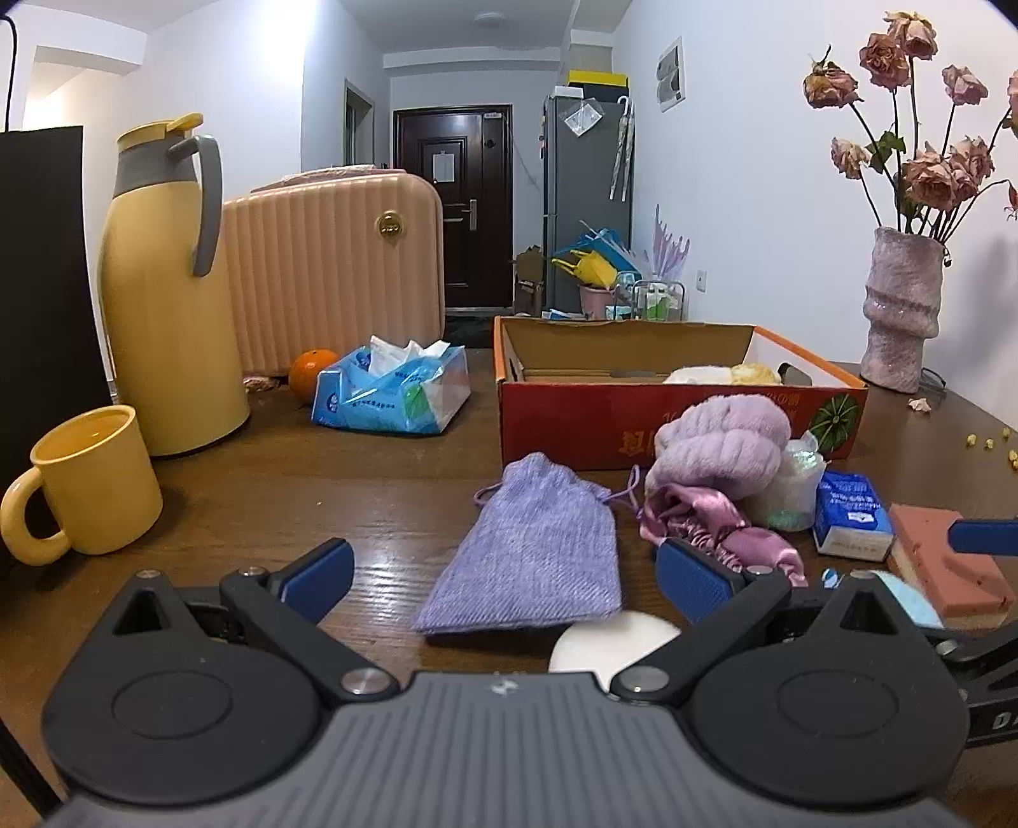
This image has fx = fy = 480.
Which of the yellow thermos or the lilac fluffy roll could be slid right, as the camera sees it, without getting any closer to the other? the lilac fluffy roll
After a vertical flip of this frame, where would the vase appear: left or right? right
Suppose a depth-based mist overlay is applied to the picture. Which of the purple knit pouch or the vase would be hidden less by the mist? the purple knit pouch
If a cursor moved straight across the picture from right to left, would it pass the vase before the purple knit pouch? yes
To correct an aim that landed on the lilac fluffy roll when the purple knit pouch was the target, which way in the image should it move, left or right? left
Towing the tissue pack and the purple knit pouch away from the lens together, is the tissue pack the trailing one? no
